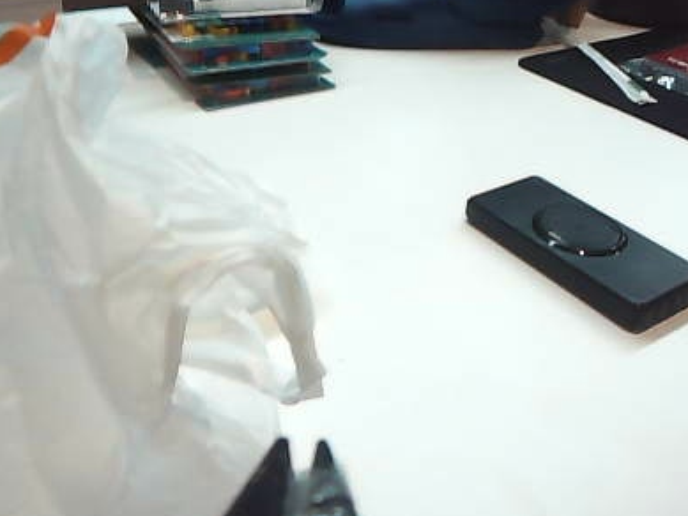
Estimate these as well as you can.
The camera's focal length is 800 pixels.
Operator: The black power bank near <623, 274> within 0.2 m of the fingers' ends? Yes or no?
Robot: no
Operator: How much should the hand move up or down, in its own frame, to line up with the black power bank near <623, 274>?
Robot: 0.206 m down
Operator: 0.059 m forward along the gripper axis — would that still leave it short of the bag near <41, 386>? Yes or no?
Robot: yes
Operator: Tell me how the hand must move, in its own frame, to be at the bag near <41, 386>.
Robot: 0.102 m to the left; 0.117 m down; 0.128 m forward
